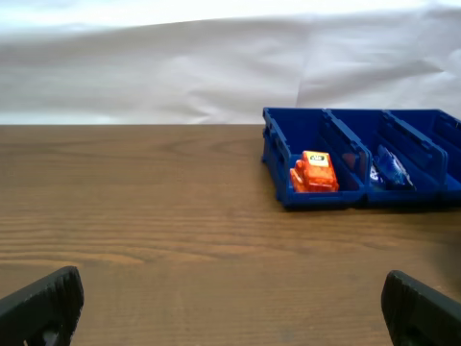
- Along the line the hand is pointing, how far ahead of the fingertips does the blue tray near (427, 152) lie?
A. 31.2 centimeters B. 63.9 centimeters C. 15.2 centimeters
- A
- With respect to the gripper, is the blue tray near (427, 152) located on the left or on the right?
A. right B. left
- A
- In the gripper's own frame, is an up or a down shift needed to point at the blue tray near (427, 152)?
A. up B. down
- B
